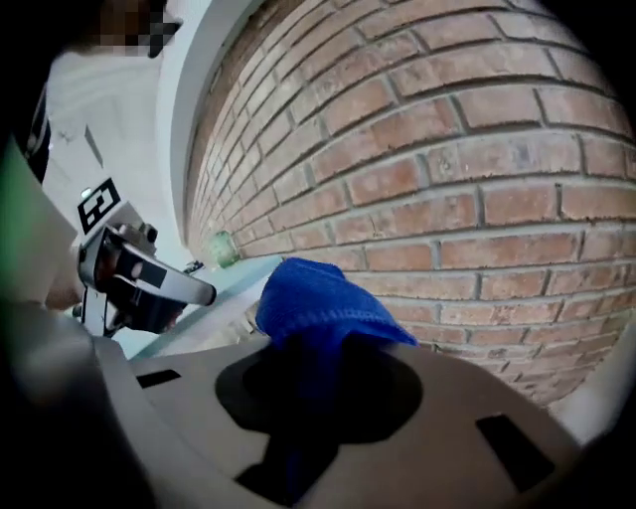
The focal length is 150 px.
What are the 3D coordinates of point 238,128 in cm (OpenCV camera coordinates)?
(-23.1, -35.8, 31.6)

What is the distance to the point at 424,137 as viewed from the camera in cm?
13.7

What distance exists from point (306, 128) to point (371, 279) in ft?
1.013

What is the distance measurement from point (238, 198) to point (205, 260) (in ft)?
5.672

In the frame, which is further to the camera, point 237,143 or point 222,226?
point 222,226

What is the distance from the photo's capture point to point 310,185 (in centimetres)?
27.3

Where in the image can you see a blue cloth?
[320,303]

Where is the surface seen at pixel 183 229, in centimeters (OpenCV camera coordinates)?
(-218.1, -42.6, 187.2)

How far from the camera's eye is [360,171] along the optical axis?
20.9 centimetres

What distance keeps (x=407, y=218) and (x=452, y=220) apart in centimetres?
6.3

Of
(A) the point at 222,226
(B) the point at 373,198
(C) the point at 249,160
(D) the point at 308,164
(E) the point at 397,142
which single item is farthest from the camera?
(A) the point at 222,226

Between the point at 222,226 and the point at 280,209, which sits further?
the point at 222,226

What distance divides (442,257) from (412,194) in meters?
0.104

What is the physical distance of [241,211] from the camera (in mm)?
482

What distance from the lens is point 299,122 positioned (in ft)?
0.727

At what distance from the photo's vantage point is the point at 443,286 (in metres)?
0.203

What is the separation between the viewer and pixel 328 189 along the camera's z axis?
0.255m

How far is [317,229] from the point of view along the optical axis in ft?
1.023
